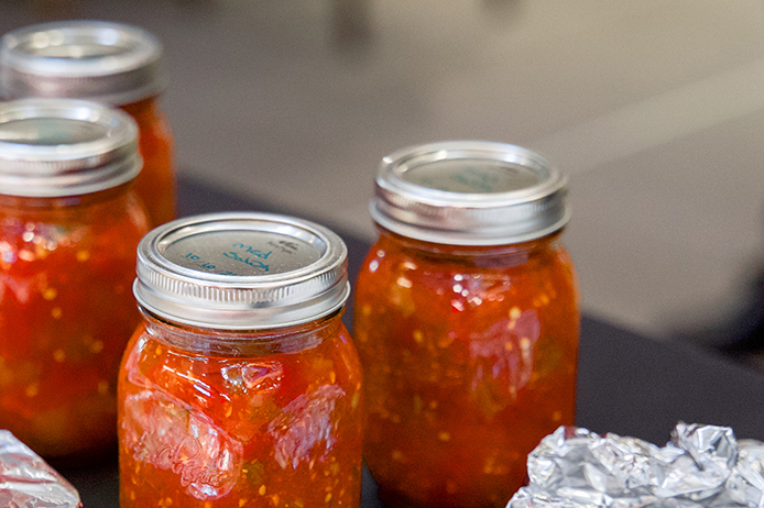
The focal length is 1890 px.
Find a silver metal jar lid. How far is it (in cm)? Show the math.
Location: (242, 271)
Opposite edges: (139, 271), (348, 273)
Size in the image = √((348 - 139)² + (273 - 271)²) = 209 px
Actual size ≈ 7.0 cm
Distance = focal length · actual size / size in the image = 1890 · 7.0 / 209 = 63.3 cm
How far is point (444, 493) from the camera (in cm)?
71.4
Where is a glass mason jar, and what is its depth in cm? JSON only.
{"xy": [246, 400], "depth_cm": 62.7}
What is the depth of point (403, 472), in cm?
71.9
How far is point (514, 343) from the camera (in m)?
0.684
